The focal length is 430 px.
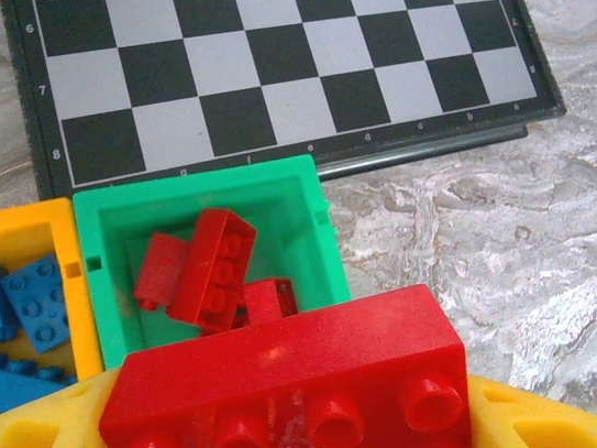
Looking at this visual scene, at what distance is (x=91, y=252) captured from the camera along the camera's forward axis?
194 millimetres

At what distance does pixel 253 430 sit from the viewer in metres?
0.070

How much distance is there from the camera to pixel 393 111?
29.1cm

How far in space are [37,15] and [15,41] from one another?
0.067 feet

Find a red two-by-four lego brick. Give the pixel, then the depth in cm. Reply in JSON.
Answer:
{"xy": [291, 378], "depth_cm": 7.2}

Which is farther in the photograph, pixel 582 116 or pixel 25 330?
pixel 582 116

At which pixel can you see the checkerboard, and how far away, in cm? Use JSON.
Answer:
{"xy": [280, 64], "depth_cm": 28.0}

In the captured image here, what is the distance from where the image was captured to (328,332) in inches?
3.18

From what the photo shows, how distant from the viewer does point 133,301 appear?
0.804 ft

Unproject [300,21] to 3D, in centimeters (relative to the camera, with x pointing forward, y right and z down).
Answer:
(29.0, 0.1, -13.4)

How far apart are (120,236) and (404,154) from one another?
0.205m

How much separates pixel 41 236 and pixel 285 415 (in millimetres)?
188

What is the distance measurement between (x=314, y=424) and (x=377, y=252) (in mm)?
246

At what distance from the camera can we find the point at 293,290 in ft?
0.915

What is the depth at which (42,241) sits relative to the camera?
218mm

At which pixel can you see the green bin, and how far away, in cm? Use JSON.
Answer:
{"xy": [203, 187], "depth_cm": 21.4}

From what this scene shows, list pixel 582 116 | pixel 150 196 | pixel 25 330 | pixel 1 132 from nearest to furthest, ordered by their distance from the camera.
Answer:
pixel 150 196, pixel 25 330, pixel 1 132, pixel 582 116

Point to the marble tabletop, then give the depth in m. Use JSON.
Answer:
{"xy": [500, 240], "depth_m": 0.335}

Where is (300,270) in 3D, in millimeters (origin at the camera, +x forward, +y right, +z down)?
(261, 1, 28)

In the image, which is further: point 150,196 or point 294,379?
point 150,196

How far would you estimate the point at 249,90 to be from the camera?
27.1cm
